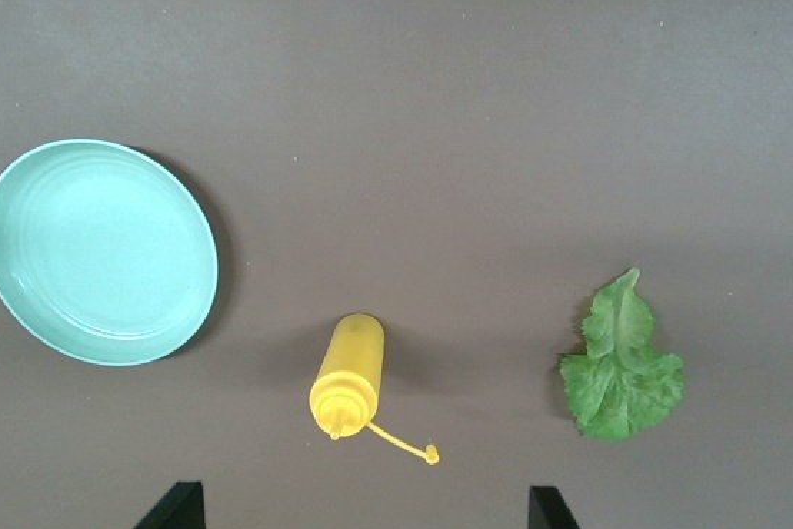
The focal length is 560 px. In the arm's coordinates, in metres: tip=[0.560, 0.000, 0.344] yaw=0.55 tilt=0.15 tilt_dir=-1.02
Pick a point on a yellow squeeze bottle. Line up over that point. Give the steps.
Yellow squeeze bottle: at (345, 391)
Going straight down, the gripper lands at: (391, 261)
Offset right in the picture ≈ -0.030 m
Offset up in the picture ≈ -0.059 m
Picture right, in the arm's axes = (cos(yaw), sin(yaw)) = (cos(0.55), sin(0.55)) = (0.853, 0.523)
Picture up, in the arm's axes = (-sin(yaw), cos(yaw)) = (-0.523, 0.853)
Move = offset right * picture right + offset up * picture up = -0.030 * (0.853, 0.523) + (-0.059) * (-0.523, 0.853) = (0.005, -0.066) m
New position = tip + move = (0.560, 0.000) + (0.005, -0.066) = (0.565, -0.066) m
Distance to move = sqrt(0.005^2 + (-0.066)^2) = 0.066 m
Lined up already (within 0.02 m)? 0.066 >= 0.02, so no
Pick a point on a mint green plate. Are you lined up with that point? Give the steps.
Mint green plate: at (100, 252)
Going straight down, the gripper lands at: (391, 261)
Offset right in the picture ≈ -0.257 m
Offset up in the picture ≈ 0.012 m
Picture right, in the arm's axes = (cos(yaw), sin(yaw)) = (cos(0.55), sin(0.55)) = (0.853, 0.523)
Picture up, in the arm's axes = (-sin(yaw), cos(yaw)) = (-0.523, 0.853)
Move = offset right * picture right + offset up * picture up = -0.257 * (0.853, 0.523) + 0.012 * (-0.523, 0.853) = (-0.225, -0.124) m
New position = tip + move = (0.560, 0.000) + (-0.225, -0.124) = (0.335, -0.124) m
Distance to move = sqrt((-0.225)^2 + (-0.124)^2) = 0.257 m
Lined up (within 0.02 m)? 0.257 >= 0.02, so no
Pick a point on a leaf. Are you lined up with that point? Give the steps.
Leaf: at (625, 386)
Going straight down, the gripper lands at: (391, 261)
Offset right in the picture ≈ 0.220 m
Offset up in the picture ≈ -0.124 m
Picture right, in the arm's axes = (cos(yaw), sin(yaw)) = (cos(0.55), sin(0.55)) = (0.853, 0.523)
Picture up, in the arm's axes = (-sin(yaw), cos(yaw)) = (-0.523, 0.853)
Move = offset right * picture right + offset up * picture up = 0.220 * (0.853, 0.523) + (-0.124) * (-0.523, 0.853) = (0.253, 0.009) m
New position = tip + move = (0.560, 0.000) + (0.253, 0.009) = (0.813, 0.009) m
Distance to move = sqrt(0.253^2 + 0.009^2) = 0.253 m
Lined up (within 0.02 m)? 0.253 >= 0.02, so no
